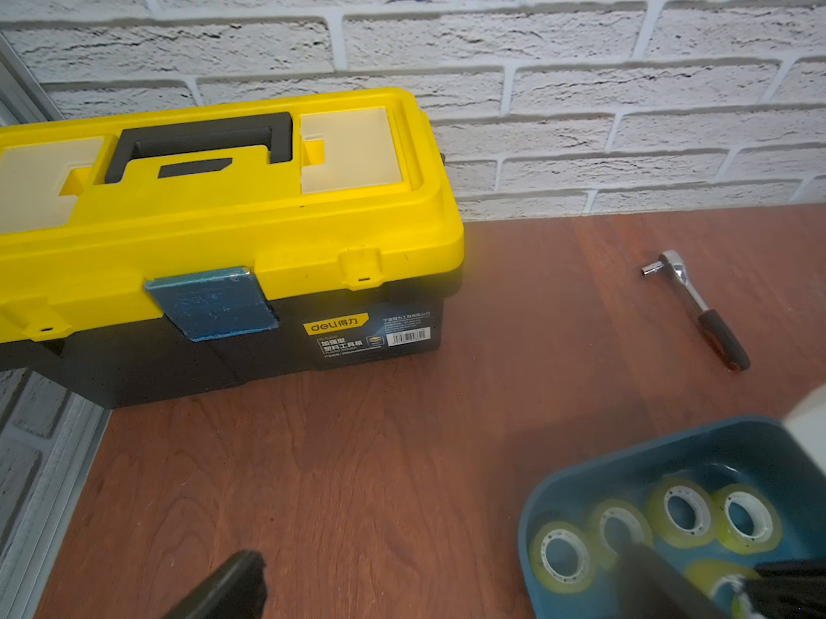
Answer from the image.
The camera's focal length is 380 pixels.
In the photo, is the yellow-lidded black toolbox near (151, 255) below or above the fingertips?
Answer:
Above.
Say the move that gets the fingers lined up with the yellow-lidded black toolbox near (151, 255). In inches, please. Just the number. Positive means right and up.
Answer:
-7.3, 1.1
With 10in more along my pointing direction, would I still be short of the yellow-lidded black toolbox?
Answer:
No.
